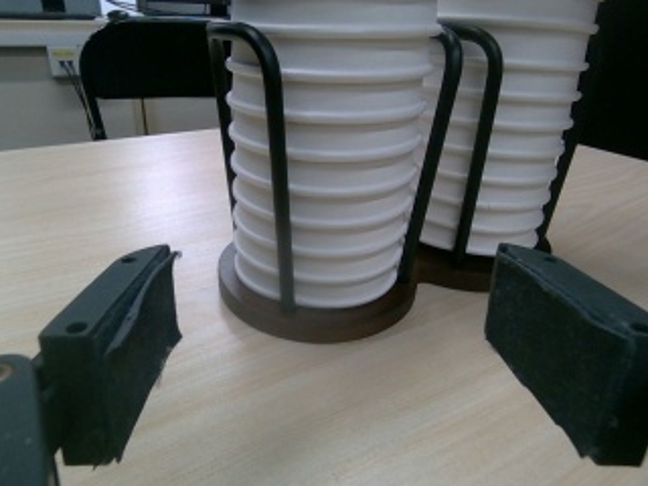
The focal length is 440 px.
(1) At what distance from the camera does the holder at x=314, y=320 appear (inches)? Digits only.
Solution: 7.8
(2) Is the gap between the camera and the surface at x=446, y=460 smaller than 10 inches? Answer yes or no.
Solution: yes
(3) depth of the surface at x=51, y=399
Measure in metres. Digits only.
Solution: 0.061
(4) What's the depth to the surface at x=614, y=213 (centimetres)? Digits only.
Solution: 35.7
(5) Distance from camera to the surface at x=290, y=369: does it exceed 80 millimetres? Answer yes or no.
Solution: yes
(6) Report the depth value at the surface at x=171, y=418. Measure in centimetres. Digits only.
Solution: 15.6
